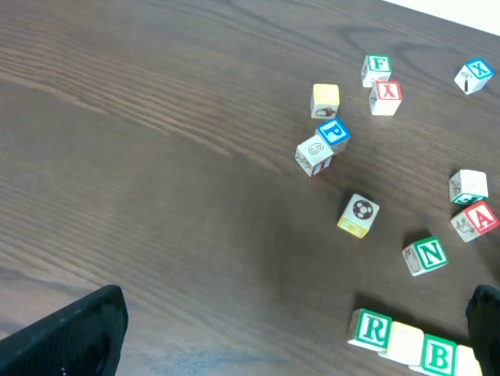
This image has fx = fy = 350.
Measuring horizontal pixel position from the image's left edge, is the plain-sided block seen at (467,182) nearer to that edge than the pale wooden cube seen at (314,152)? No.
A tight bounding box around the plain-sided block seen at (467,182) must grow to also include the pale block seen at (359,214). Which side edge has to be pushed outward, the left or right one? Left.
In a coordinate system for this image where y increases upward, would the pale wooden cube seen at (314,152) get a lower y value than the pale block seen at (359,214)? No.
